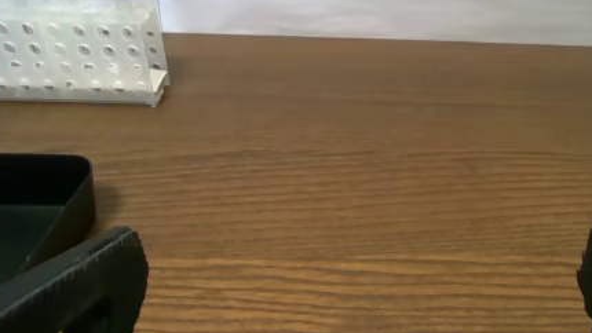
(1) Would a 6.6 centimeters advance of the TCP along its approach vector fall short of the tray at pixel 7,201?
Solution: Yes.
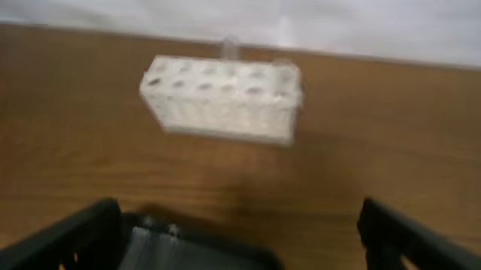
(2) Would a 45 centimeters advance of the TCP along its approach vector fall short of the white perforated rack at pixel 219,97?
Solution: No.
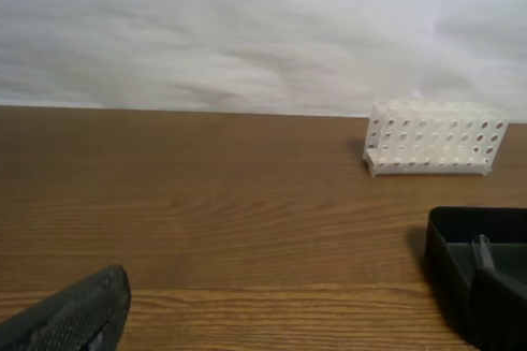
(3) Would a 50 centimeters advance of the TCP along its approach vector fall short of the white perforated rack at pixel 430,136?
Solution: No.
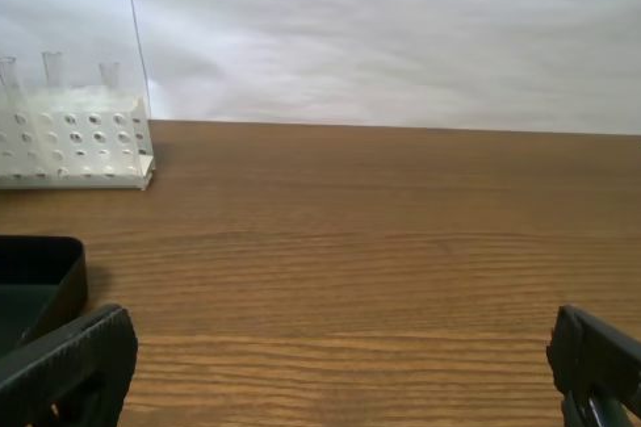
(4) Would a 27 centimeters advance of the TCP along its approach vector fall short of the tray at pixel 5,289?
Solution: No.
